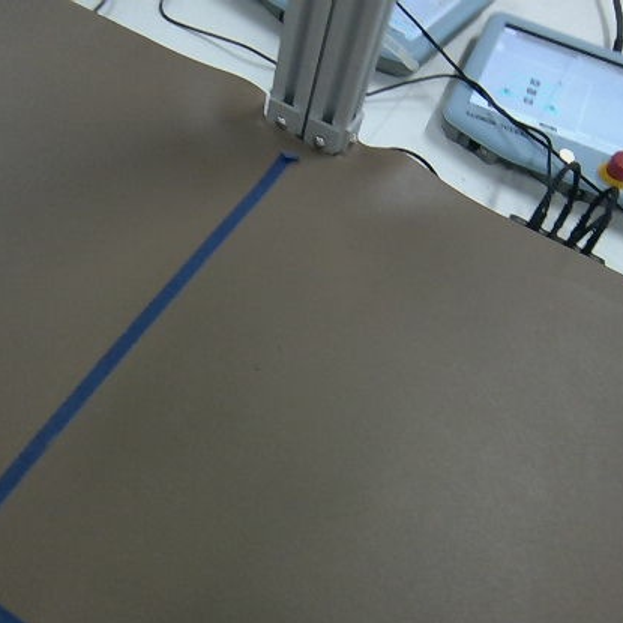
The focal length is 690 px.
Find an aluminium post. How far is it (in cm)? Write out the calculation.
Position in the image: (326, 74)
Opposite edges: (278, 52), (372, 80)
Size in the image = √((372 − 278)² + (80 − 52)²) = 98 px
Actual size ≈ 6.6 cm
Distance = focal length × actual size ÷ size in the image = 690 × 6.6 ÷ 98 = 46.5 cm
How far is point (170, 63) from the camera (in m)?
0.549
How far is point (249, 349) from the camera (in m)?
0.421
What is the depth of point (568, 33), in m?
0.827
